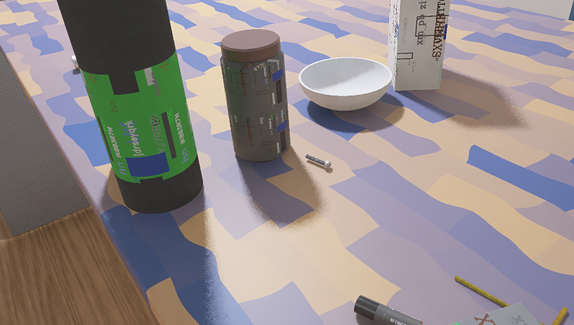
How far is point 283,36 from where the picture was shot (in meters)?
0.91

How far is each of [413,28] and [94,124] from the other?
456mm

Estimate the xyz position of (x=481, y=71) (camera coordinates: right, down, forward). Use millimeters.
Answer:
(295, -138, 720)

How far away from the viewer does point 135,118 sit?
429 mm

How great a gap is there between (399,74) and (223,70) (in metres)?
0.28

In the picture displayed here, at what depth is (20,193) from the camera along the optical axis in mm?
1654

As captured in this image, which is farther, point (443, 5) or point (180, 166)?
point (443, 5)

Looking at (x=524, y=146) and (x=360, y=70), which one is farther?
(x=360, y=70)

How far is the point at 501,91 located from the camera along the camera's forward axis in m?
0.66

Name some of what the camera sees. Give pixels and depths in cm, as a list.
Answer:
- bolt (325, 164): 53.1 cm
- bowl (345, 82): 70.0 cm
- jar (256, 94): 50.1 cm
- battery (382, 313): 35.5 cm

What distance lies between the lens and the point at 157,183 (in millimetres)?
471

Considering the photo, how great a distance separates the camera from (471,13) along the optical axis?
0.95 meters

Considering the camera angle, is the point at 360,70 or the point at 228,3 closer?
the point at 360,70

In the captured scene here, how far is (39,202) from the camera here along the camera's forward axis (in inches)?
67.20

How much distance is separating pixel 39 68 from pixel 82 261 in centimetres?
91.5

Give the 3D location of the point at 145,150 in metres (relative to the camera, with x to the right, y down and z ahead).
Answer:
(-0.134, -0.011, 0.448)

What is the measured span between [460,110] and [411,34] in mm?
121

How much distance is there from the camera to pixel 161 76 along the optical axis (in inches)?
16.68
